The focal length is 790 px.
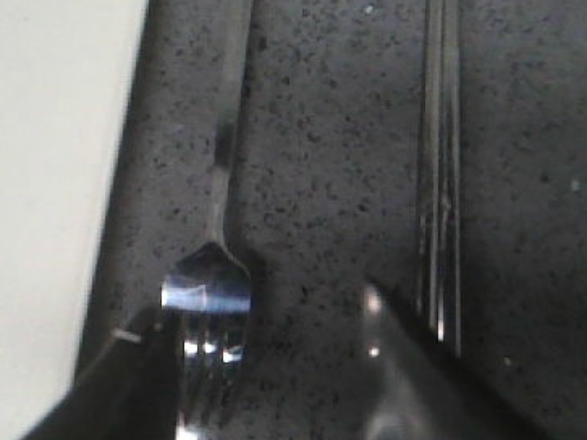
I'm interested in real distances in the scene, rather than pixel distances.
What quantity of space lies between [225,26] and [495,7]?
8.5 centimetres

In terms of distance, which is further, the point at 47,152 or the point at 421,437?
the point at 47,152

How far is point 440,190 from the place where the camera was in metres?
0.240

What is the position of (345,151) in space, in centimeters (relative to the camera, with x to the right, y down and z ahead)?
(1.6, -2.1, 24.0)

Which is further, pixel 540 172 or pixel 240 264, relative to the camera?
pixel 540 172

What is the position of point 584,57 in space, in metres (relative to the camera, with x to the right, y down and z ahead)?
(0.090, -0.050, 0.248)

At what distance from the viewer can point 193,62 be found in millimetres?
239

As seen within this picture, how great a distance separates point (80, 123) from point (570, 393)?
162mm

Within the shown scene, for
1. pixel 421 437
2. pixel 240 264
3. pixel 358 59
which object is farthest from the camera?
pixel 358 59

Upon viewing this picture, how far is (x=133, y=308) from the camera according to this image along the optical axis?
0.761 ft

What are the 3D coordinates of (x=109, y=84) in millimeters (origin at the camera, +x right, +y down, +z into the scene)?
(-55, -40, 235)

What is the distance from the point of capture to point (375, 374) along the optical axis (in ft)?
0.348

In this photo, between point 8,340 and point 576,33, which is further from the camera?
point 576,33

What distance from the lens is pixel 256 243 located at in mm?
236

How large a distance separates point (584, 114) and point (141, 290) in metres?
0.144

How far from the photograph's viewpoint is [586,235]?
243 mm

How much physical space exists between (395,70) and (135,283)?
101 mm

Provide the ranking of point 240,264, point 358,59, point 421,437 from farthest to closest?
point 358,59
point 240,264
point 421,437

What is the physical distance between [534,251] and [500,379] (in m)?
0.038

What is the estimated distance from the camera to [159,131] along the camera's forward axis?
23.7 centimetres

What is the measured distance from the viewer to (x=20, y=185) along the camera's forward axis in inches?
9.09

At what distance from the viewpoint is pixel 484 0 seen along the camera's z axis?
0.812ft

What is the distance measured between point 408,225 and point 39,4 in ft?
0.427
